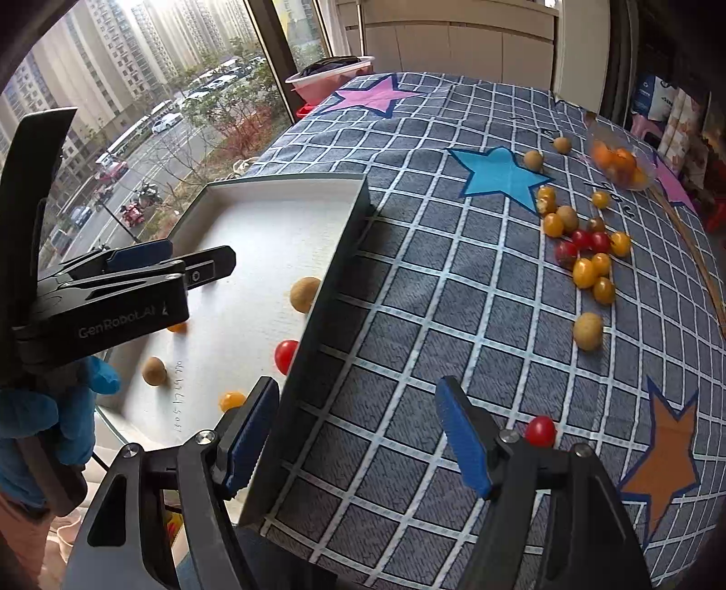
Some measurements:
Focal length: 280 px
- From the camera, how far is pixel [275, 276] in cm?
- ~23.3 cm.
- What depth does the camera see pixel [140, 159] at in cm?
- ~103.5 cm.
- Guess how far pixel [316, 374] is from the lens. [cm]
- ~18.9 cm.
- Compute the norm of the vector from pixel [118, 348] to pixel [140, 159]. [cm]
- ~154.2 cm.
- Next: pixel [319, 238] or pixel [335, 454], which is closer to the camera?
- Pixel [335, 454].
